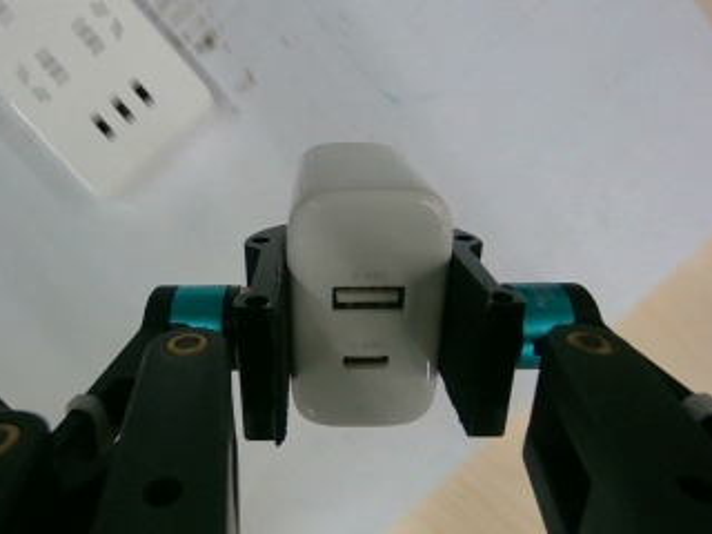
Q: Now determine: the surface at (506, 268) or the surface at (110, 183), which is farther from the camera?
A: The surface at (506, 268) is further away.
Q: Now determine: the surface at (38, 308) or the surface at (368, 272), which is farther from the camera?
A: The surface at (38, 308) is further away.
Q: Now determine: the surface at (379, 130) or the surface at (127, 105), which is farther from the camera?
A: The surface at (379, 130) is further away.
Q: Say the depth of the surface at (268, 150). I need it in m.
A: 0.295 metres.
